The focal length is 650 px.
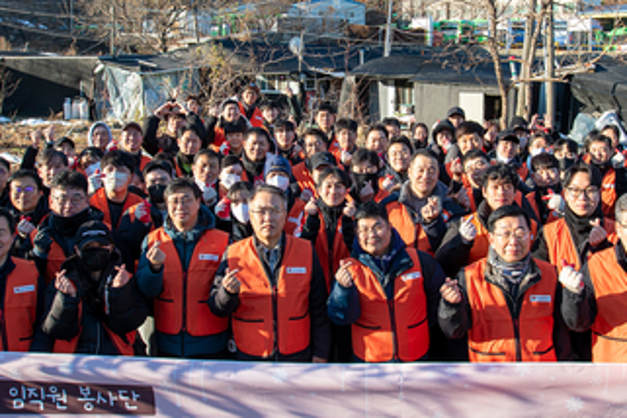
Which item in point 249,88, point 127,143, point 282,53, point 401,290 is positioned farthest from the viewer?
point 282,53

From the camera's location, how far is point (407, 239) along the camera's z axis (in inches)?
180

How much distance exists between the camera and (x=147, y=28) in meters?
31.9

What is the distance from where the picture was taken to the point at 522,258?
3.41 metres

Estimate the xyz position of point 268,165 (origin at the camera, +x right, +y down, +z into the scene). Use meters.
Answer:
(-0.38, -0.41, 6.01)

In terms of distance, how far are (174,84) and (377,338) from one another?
54.1ft

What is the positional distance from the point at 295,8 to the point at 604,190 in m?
37.8

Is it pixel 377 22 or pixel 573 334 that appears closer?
pixel 573 334

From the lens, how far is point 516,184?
4722mm

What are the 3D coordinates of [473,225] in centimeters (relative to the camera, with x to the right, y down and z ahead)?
(109, 11, 433)

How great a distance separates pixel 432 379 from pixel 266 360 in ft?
3.23

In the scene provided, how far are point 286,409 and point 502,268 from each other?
1307mm

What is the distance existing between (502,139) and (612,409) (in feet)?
12.1

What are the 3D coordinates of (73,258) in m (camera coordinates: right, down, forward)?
(-1.29, 0.25, 3.90)

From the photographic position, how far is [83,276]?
389 centimetres

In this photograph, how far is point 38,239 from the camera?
440 cm

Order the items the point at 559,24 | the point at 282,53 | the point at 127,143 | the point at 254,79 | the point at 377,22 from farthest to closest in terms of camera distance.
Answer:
the point at 377,22 → the point at 282,53 → the point at 254,79 → the point at 559,24 → the point at 127,143

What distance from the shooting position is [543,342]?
3.47 m

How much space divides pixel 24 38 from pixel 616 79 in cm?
4279

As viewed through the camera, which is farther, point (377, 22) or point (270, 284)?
point (377, 22)

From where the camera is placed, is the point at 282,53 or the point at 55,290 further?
the point at 282,53

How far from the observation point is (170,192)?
13.1 ft

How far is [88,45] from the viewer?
139 ft
